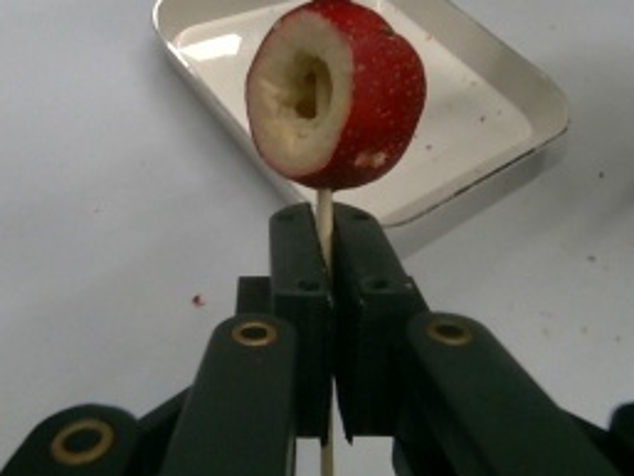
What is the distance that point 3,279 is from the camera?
15.6cm

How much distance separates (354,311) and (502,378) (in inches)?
0.87

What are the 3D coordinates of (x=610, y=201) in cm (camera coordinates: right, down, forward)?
(12.7, -1.6, 24.6)

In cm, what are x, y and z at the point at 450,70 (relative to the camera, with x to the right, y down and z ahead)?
(6.5, -8.3, 27.1)

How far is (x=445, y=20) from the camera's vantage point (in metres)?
0.279

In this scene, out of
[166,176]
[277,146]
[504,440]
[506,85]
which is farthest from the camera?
[506,85]

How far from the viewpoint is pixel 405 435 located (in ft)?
0.253

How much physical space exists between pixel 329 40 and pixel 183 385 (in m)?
0.112

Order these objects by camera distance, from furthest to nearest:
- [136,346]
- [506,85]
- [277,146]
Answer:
[506,85] > [136,346] > [277,146]

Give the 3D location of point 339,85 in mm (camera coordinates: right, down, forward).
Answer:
(3, -22, 75)

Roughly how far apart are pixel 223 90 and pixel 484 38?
134mm

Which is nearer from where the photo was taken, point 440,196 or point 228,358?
point 228,358

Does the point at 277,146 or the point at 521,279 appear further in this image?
the point at 521,279

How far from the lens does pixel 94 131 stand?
197mm

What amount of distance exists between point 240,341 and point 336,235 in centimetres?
3.0

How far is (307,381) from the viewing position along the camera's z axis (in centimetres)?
7.8

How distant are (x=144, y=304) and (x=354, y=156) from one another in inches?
4.28

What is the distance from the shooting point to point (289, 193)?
19.7 cm

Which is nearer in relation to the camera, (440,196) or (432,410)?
(432,410)

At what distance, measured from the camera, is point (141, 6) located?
0.249 m

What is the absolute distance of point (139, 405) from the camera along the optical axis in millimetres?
147

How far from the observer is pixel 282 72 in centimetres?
8.2

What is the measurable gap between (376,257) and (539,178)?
183 mm
